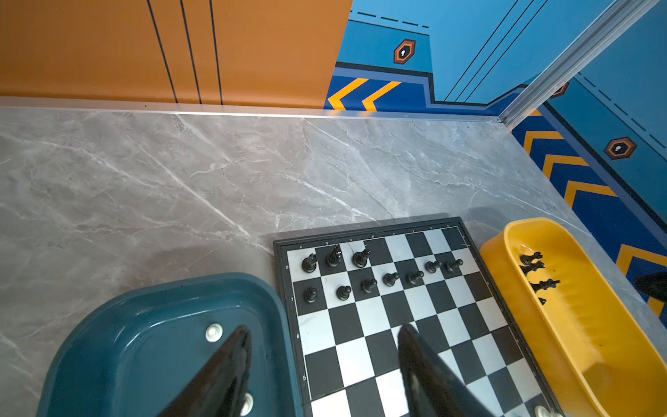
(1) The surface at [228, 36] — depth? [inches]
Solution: 13.9 inches
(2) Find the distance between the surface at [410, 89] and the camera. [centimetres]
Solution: 53.5 centimetres
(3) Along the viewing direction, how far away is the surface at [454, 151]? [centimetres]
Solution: 52.8 centimetres
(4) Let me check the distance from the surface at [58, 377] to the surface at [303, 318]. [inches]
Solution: 7.4 inches
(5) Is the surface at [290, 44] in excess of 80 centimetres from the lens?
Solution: No
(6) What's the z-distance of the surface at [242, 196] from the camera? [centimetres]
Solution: 33.5 centimetres
